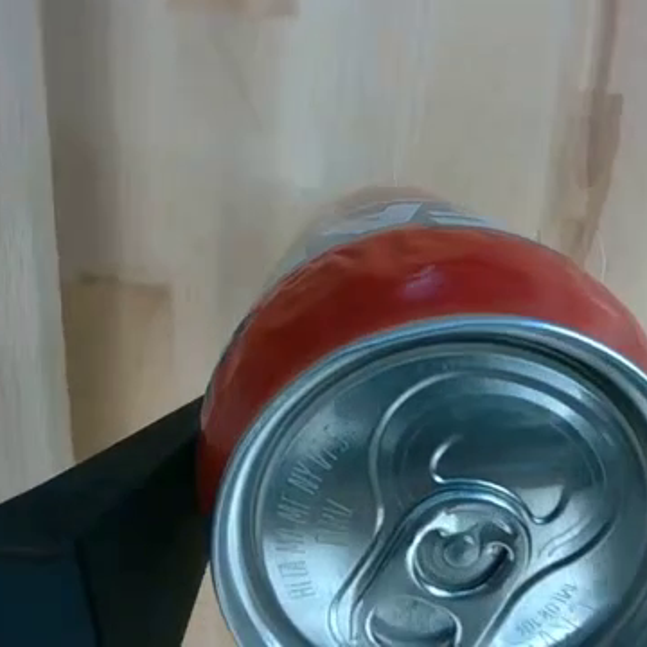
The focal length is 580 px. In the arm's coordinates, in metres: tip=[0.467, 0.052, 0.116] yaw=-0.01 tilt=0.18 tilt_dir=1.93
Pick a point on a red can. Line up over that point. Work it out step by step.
Red can: pixel (403, 261)
Where the gripper would land: (425, 423)
Offset right in the image ≈ -0.004 m
Offset up in the image ≈ 0.032 m
Image right, in the arm's axes = (cos(yaw), sin(yaw)) = (cos(-0.01), sin(-0.01)) = (1.000, -0.010)
Image up, in the arm's axes = (-sin(yaw), cos(yaw)) = (0.010, 1.000)
Move = offset right * image right + offset up * image up = -0.004 * (1.000, -0.010) + 0.032 * (0.010, 1.000) = (-0.004, 0.032) m
Target = tip + move = (0.467, 0.052) + (-0.004, 0.032) = (0.463, 0.084) m
Distance to move = sqrt((-0.004)^2 + 0.032^2) = 0.032 m
Lined up before the move (within 0.02 m)? 0.032 >= 0.02, so no
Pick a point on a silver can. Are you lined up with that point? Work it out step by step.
Silver can: pixel (462, 505)
Where the gripper would land: (425, 423)
Offset right in the image ≈ 0.003 m
Offset up in the image ≈ 0.003 m
Image right, in the arm's axes = (cos(yaw), sin(yaw)) = (cos(-0.01), sin(-0.01)) = (1.000, -0.010)
Image up, in the arm's axes = (-sin(yaw), cos(yaw)) = (0.010, 1.000)
Move = offset right * image right + offset up * image up = 0.003 * (1.000, -0.010) + 0.003 * (0.010, 1.000) = (0.003, 0.003) m
Target = tip + move = (0.467, 0.052) + (0.003, 0.003) = (0.470, 0.055) m
Distance to move = sqrt(0.003^2 + 0.003^2) = 0.004 m
Lined up (within 0.02 m)? 0.004 < 0.02, so yes
